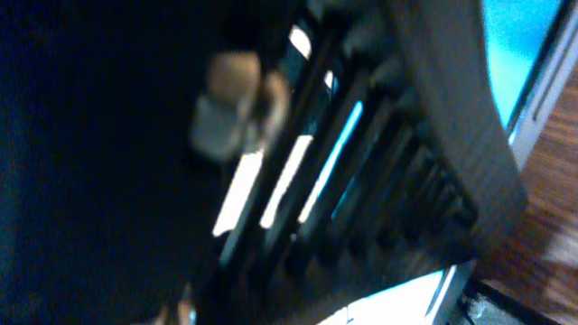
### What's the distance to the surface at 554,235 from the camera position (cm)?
6.8 cm.

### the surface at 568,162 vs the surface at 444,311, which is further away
The surface at 444,311.

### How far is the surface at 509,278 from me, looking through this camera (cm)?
7.7 cm.

